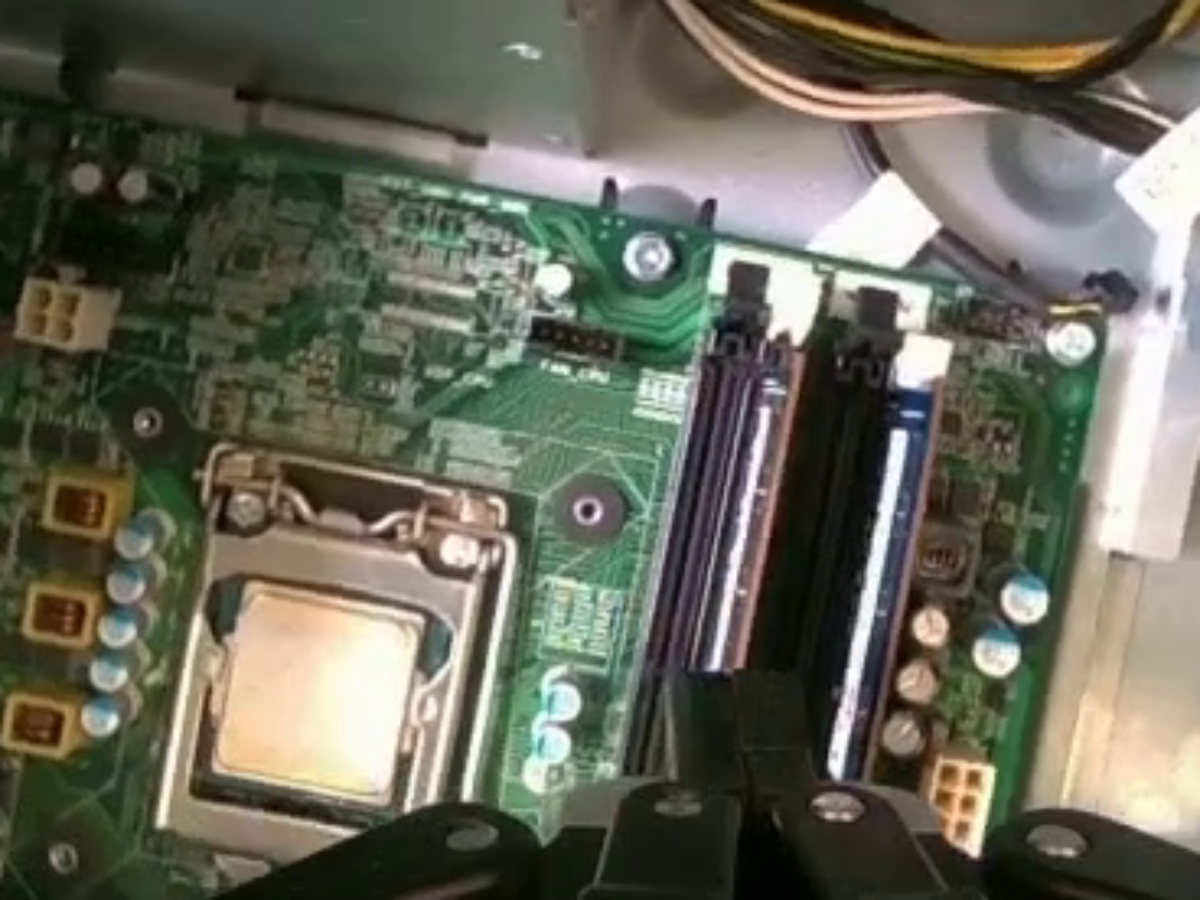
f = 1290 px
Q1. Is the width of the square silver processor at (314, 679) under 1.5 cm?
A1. no

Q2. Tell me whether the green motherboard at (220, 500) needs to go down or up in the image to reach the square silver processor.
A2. down

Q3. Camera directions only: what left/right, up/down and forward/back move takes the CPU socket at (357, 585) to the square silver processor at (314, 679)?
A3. left: 0.7 cm; down: 1.6 cm; back: 0.0 cm

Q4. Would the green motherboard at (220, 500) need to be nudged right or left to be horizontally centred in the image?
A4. right

